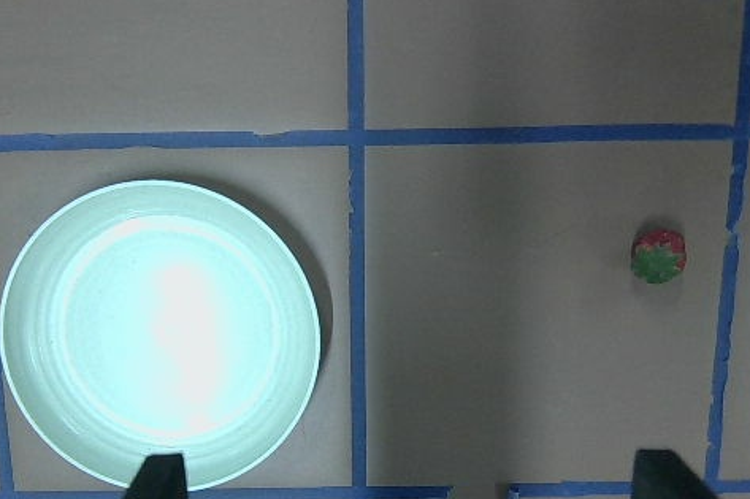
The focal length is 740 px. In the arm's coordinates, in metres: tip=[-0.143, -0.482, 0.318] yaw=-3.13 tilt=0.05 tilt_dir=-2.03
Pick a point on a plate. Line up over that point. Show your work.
Plate: pixel (160, 316)
Going straight down, the gripper lands at: (373, 273)
Gap right in the picture ≈ -0.135 m
Gap up in the picture ≈ -0.025 m
Picture right, in the arm's axes = (cos(yaw), sin(yaw)) = (cos(-3.13), sin(-3.13)) = (-1.000, -0.012)
Picture up, in the arm's axes = (-sin(yaw), cos(yaw)) = (0.012, -1.000)
Move = gap right * picture right + gap up * picture up = -0.135 * (-1.000, -0.012) + (-0.025) * (0.012, -1.000) = (0.135, 0.027) m
New position = tip + move = (-0.143, -0.482) + (0.135, 0.027) = (-0.008, -0.455) m
Length of the move = sqrt(0.135^2 + 0.027^2) = 0.138 m
Lined up before the move (within 0.02 m)? 0.138 >= 0.02, so no
